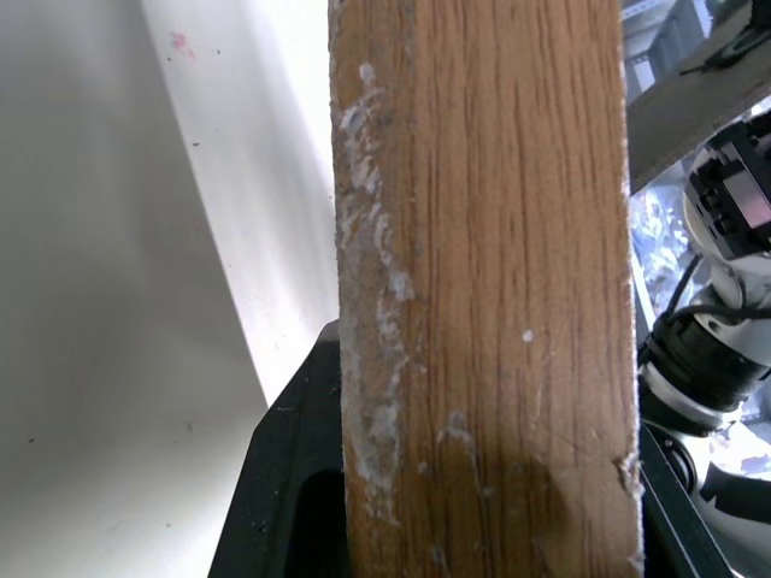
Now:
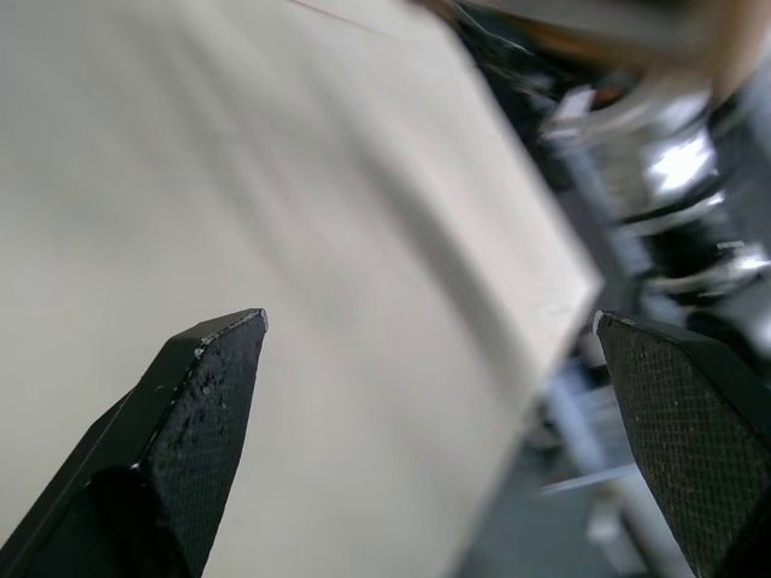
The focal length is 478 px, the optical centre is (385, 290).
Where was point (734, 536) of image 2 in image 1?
on the gripper
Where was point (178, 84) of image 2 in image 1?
out of view
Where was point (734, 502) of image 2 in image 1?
on the gripper
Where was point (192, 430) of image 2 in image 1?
on the gripper
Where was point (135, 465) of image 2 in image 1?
on the gripper
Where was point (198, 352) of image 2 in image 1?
on the gripper
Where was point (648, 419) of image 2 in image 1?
on the gripper
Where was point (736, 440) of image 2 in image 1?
on the gripper
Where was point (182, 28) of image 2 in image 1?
out of view
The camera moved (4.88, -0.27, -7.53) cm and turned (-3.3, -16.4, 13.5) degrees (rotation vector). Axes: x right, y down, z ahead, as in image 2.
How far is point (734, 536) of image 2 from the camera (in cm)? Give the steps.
In image 1: it moves with the camera, so can't triangulate
Depth by eye ~ 6.1 cm
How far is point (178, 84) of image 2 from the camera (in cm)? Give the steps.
In image 1: out of view, so can't triangulate
Depth by eye ~ 25.6 cm
